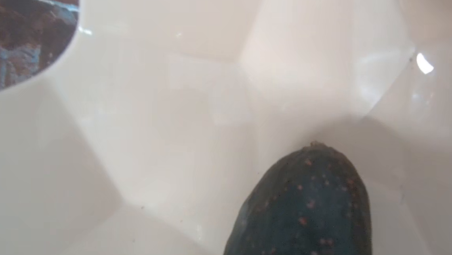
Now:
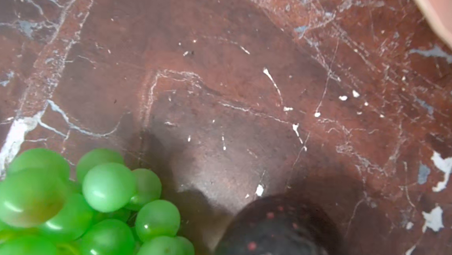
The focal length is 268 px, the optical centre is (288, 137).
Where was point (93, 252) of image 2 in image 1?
out of view
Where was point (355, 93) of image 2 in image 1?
out of view
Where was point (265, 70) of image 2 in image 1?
out of view
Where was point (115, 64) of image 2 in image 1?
out of view
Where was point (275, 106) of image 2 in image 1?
out of view
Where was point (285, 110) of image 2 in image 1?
out of view
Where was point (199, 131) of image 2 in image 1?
out of view
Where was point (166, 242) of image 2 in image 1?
out of view
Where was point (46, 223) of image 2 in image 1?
out of view
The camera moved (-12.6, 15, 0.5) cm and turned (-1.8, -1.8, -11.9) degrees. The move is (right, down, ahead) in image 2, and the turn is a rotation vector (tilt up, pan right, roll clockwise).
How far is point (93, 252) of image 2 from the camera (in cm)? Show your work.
Match in image 1: out of view, so can't triangulate
Depth ≈ 10.3 cm
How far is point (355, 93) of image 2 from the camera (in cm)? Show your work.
Match in image 1: out of view, so can't triangulate
Depth ≈ 13.0 cm
